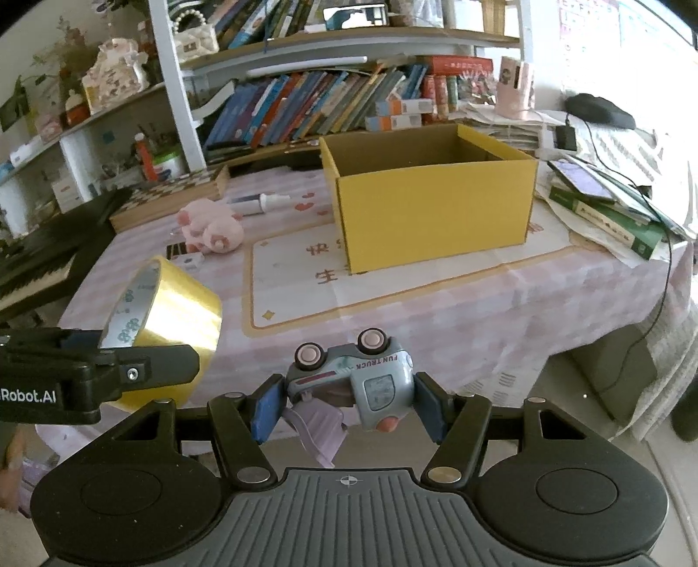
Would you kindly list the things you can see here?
I can see a toy truck, a gripper, a roll of tape, a yellow box, a pink plush toy, books and a keyboard instrument.

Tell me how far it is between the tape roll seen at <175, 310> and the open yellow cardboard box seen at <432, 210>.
Around 277 mm, point to point.

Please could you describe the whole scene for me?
A black gripper is holding a small toy truck upside down near a table covered with a pink and white checked cloth. An open yellow box and a pink plush toy sit on the table, with a shelf of books behind them. A piano-style keyboard is on the left, and papers and books are piled on the right.

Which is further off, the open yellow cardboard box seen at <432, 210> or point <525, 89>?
My answer is point <525, 89>.

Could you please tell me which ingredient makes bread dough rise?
Usually yeast.

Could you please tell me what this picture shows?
A gripper holds a pale toy truck in front of a table with a pink checked cloth, an open yellow box and shelves of books behind.

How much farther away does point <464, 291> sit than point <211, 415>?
Roughly 253 mm farther from the camera.

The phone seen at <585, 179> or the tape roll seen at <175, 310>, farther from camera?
The farther one is the phone.

